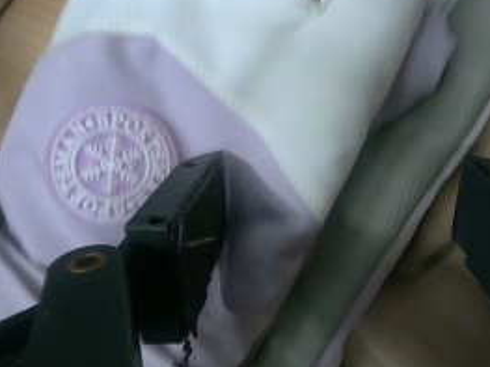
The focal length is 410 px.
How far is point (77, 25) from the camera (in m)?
0.11
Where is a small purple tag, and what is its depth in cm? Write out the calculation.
Pixel: (114, 159)
Edges: (64, 202), (150, 116)
Apparent span = √((150 − 64)² + (202 − 116)²) = 122 px
Physical span ≈ 3.1 cm
Distance = focal length × physical span ÷ apparent span = 410 × 3.1 ÷ 122 = 10.4 cm
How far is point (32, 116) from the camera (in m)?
0.10
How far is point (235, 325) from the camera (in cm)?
9.6
